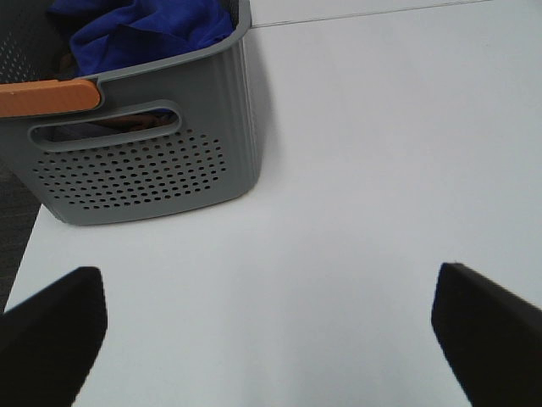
The z-distance from the camera to the grey perforated basket at (145, 170) is 38.8 cm.
Measured in 3D, the distance from the grey perforated basket at (145, 170) to the spot at pixel (48, 34) is 29.7 cm.
In the comparison between the spot at pixel (322, 337) and the spot at pixel (48, 34), the closer to the camera is the spot at pixel (322, 337).
From the look of it, the spot at pixel (308, 131) is 52.4 cm from the camera.
The image puts the spot at pixel (406, 175) at a depth of 46.5 cm.
